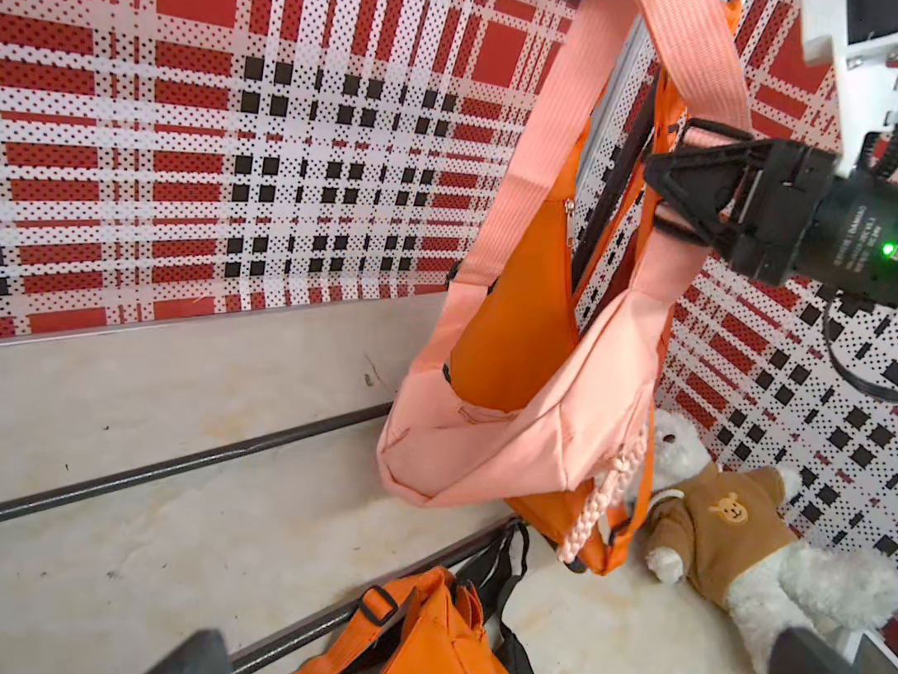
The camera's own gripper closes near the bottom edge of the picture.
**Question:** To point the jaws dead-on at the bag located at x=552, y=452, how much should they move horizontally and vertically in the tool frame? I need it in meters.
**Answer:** 0.034 meters right; 0.124 meters down

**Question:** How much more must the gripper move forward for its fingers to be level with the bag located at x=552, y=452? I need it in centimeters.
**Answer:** 21.9 centimeters

